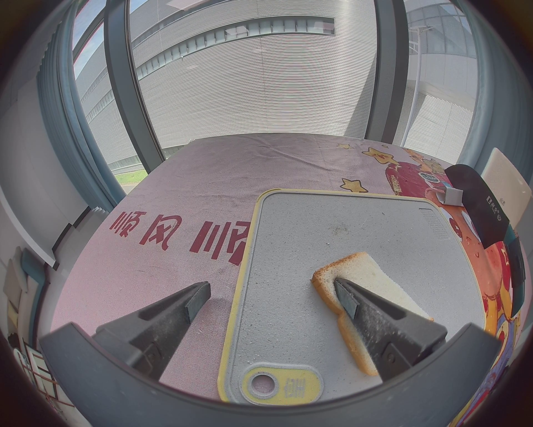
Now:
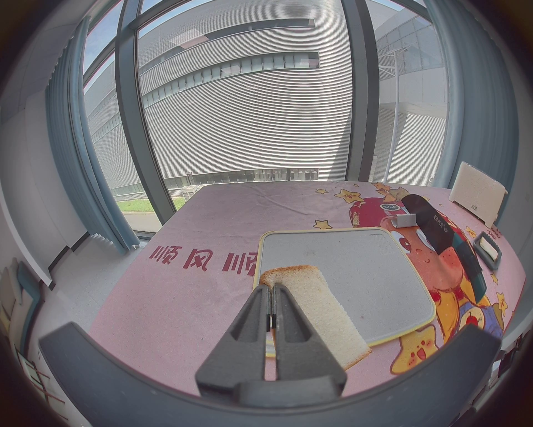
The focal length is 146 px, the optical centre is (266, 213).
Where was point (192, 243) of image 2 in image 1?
[159, 207]
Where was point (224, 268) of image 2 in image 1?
[193, 248]
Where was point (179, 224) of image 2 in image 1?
[152, 183]
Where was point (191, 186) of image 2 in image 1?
hidden
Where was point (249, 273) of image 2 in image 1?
[232, 258]
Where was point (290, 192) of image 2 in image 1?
[303, 143]
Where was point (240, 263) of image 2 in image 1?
[219, 240]
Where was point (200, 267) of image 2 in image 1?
[160, 243]
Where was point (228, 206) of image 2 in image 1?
[218, 158]
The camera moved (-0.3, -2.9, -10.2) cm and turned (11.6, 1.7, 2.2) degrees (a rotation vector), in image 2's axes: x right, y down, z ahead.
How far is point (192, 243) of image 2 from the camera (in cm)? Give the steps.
Same point in image 1: (159, 207)
Lens distortion: too large to triangulate
Depth ≈ 27.0 cm
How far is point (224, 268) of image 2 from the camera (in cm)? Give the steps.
Same point in image 1: (193, 248)
Lens distortion: small
Without the rotation = (193, 248) rotated by (-11.6, -1.7, -2.2) degrees = (184, 285)
Disparity in x = 184 - 224 = -40 px
Pixels from centre = 184 - 266 = -82 px
Depth = (focal length · move right - pixels from centre · move ahead) / disparity = (146 · (-0.3) - (-82) · (-10.2)) / (-40) = (-43.8 - 836.4) / (-40) = -880.2 / (-40) = 22.0 cm
